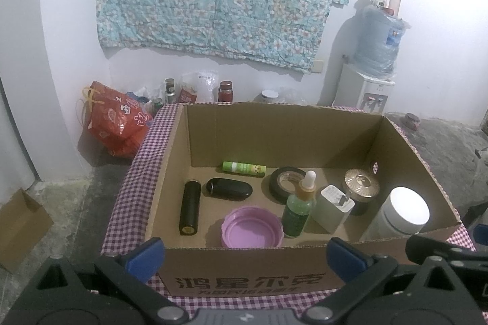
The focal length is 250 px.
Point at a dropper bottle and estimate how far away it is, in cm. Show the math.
Position in the image: (300, 202)
Edges: (287, 198), (311, 209)
Apparent size = sqrt((311 - 287)^2 + (209 - 198)^2) = 26 px
Actual size: about 3.4 cm
Distance from the camera = focal length * actual size / apparent size = 250 * 3.4 / 26 = 32.7 cm
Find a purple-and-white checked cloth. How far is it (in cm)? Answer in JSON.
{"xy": [125, 233], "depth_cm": 31.1}
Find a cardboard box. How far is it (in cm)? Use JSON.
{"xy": [330, 141], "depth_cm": 40.1}
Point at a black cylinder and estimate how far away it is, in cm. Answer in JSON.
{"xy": [191, 195], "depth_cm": 37.2}
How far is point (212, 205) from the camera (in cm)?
38.3
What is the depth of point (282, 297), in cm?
27.4
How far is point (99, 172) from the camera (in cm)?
102.5
